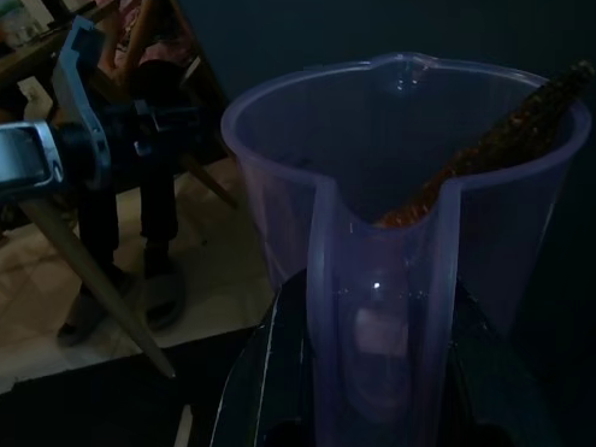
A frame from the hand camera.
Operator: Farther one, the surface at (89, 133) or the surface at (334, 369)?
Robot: The surface at (89, 133)
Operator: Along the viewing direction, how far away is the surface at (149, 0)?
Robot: 123.1 cm
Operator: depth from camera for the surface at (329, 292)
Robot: 7.7 cm
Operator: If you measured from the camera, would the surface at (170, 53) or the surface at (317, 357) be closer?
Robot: The surface at (317, 357)
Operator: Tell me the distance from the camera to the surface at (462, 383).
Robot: 6.6 cm
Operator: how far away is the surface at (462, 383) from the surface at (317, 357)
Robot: 2.2 cm
